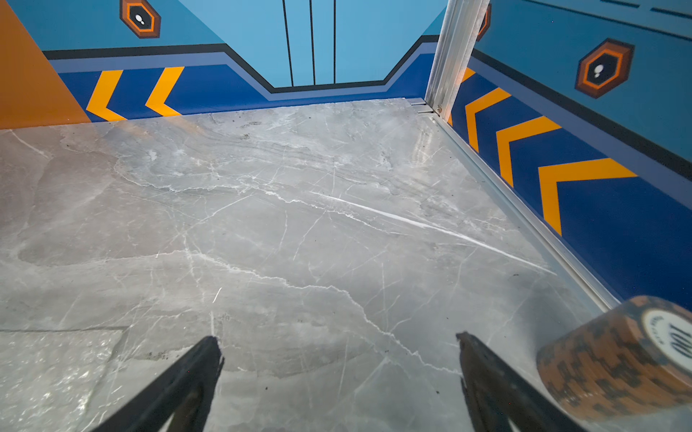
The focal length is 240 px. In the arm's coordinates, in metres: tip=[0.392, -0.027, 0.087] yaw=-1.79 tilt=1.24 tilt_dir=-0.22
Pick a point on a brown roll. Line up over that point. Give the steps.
Brown roll: at (617, 359)
Going straight down, the gripper lands at: (338, 392)
Error right in the picture ≈ 0.130 m
Error up in the picture ≈ 0.004 m
Picture right, in the arm's axes = (cos(yaw), sin(yaw)) = (cos(-1.79), sin(-1.79)) = (-0.217, -0.976)
Picture up, in the arm's axes = (-sin(yaw), cos(yaw)) = (0.976, -0.217)
Move = error right * picture right + error up * picture up = 0.130 * (-0.217, -0.976) + 0.004 * (0.976, -0.217) = (-0.024, -0.128) m
New position = tip + move = (0.392, -0.027) + (-0.024, -0.128) = (0.368, -0.155) m
Distance to move = sqrt((-0.024)^2 + (-0.128)^2) = 0.130 m
Already lined up (within 0.02 m)? 0.130 >= 0.02, so no
